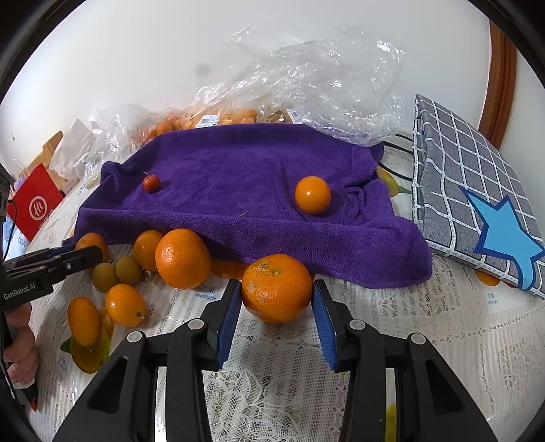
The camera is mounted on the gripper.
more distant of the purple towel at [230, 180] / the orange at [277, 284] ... purple towel
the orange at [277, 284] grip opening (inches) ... 1.5
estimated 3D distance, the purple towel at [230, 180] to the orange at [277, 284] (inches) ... 6.5
